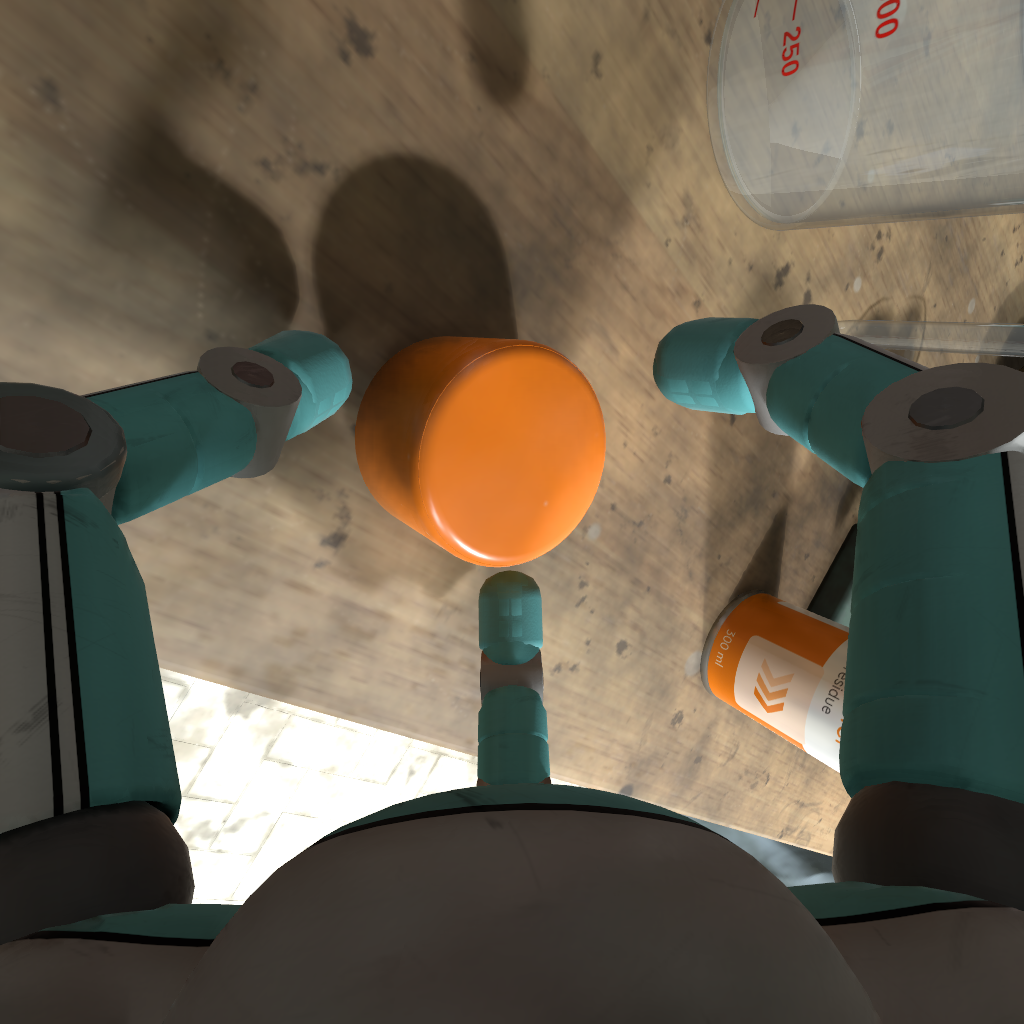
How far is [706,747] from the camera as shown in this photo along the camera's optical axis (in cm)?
33.6

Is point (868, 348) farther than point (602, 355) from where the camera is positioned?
No

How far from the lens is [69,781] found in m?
0.055

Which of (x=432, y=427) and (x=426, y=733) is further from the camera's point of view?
(x=426, y=733)

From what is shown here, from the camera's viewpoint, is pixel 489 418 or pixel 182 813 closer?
pixel 489 418

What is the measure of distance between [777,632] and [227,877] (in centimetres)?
131.1

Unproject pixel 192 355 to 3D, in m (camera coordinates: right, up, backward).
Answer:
(-0.083, 0.040, -0.149)

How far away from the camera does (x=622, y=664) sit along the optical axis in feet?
0.902

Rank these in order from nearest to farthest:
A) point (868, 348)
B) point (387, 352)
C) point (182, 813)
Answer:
point (868, 348) → point (387, 352) → point (182, 813)

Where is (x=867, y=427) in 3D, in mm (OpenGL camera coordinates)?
(55, 13, -89)

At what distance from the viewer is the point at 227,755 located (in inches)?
43.10

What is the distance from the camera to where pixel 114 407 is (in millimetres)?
91

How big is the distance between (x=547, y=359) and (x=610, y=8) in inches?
5.08

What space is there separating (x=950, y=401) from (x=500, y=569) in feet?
0.517

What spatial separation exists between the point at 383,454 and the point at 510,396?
3.9cm

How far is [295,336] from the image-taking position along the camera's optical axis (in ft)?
0.443

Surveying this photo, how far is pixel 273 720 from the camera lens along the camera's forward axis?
3.698ft

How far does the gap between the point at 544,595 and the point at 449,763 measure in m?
1.312

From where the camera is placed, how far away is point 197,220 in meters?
0.142

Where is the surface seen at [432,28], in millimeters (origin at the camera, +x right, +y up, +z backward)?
(-22, 134, -160)

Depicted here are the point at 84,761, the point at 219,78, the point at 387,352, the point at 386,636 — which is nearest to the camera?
the point at 84,761

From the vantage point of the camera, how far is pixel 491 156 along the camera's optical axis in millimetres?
178

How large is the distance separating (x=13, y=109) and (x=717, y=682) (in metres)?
0.331
